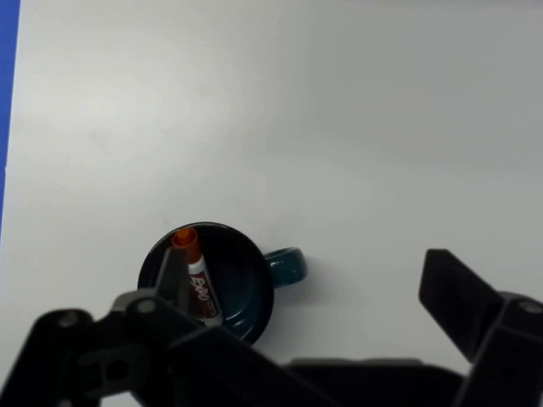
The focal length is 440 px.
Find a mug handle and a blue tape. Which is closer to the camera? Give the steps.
Mug handle: pixel (286, 260), depth ≈ 33.6 cm
Blue tape: pixel (6, 21), depth ≈ 43.5 cm
Compare the depths: 33.6 < 43.5
Answer: mug handle
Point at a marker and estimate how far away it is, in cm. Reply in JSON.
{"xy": [186, 236], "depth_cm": 30.5}
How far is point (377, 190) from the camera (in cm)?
40.6
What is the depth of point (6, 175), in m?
0.428
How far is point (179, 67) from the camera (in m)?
0.423
